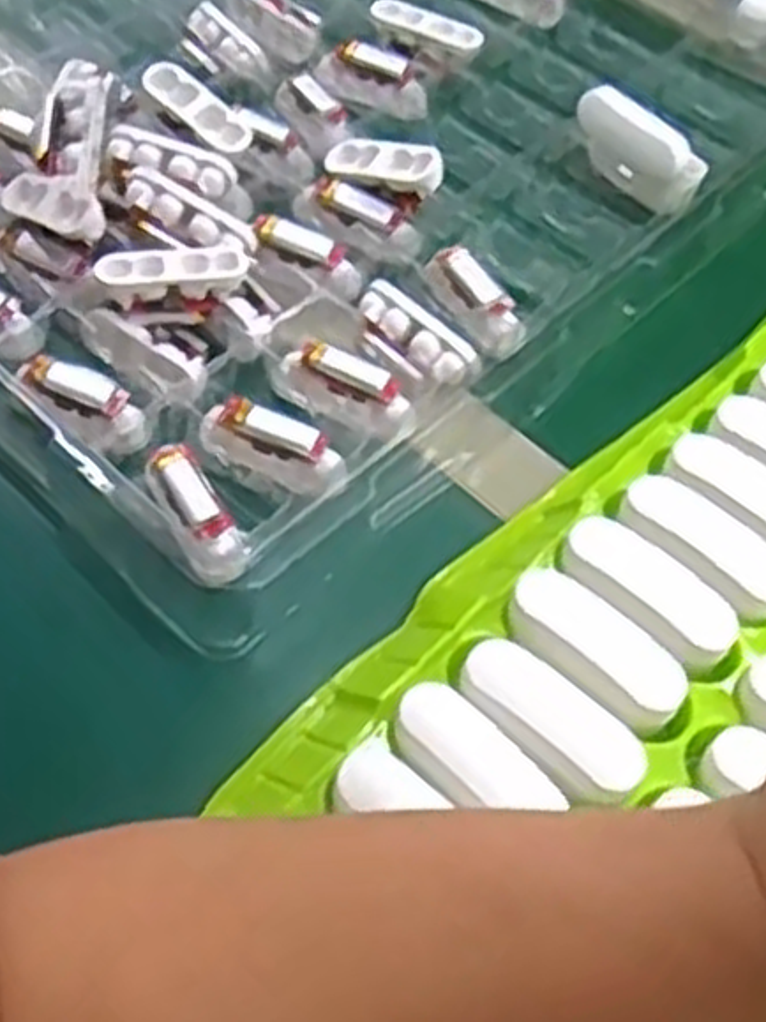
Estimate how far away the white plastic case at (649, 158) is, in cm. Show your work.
Edges: (576, 108), (696, 193)
Real span ~ 7.3 cm
Span in pixels = sqrt((696 - 576)**2 + (193 - 108)**2) = 147 px
Focal length ~ 1240 px
Depth = focal length * real span / span in pixels = 1240 * 7.3 / 147 = 61.6 cm
